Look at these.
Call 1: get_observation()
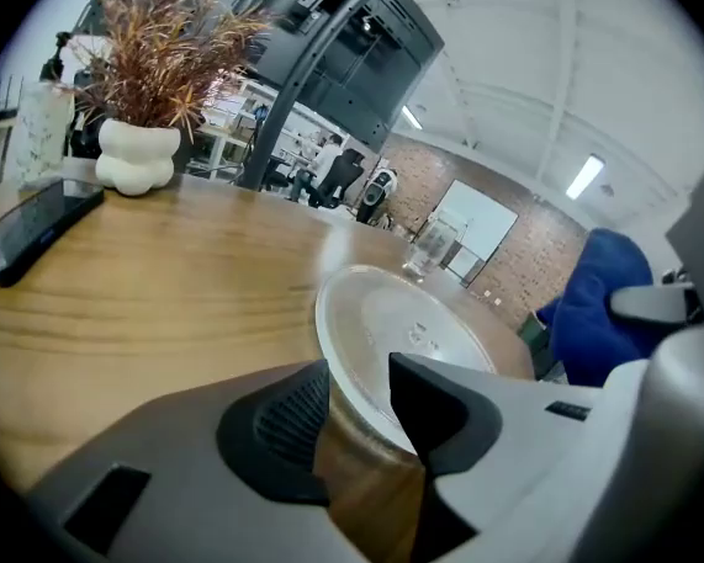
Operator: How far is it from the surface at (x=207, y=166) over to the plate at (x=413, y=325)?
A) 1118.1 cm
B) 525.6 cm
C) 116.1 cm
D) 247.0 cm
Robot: D) 247.0 cm
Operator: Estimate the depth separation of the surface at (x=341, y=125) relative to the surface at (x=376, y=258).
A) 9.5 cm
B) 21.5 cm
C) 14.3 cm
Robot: C) 14.3 cm
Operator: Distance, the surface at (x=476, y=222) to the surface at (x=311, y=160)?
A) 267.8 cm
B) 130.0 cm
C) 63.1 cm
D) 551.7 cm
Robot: A) 267.8 cm
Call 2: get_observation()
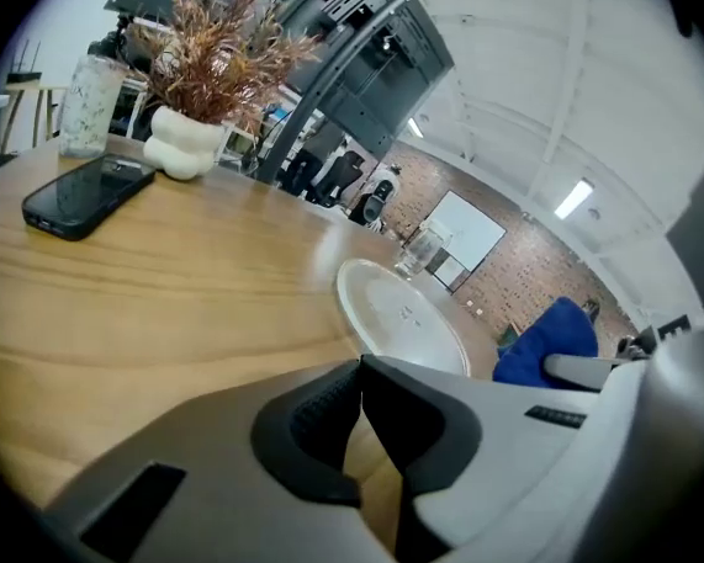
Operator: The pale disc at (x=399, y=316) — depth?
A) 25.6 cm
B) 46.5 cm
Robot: A) 25.6 cm
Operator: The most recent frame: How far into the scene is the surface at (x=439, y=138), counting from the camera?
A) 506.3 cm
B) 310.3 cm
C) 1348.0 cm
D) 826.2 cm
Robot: B) 310.3 cm
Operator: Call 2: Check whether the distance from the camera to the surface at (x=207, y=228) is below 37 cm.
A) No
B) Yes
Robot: B) Yes
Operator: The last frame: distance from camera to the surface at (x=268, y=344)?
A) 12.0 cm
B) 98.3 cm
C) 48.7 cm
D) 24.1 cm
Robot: A) 12.0 cm
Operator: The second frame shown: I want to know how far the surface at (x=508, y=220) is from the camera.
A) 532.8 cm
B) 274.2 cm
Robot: B) 274.2 cm
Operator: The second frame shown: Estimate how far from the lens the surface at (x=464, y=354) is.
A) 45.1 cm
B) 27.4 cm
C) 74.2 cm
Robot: B) 27.4 cm
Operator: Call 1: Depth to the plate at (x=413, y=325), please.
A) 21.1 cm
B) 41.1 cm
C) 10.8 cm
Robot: A) 21.1 cm
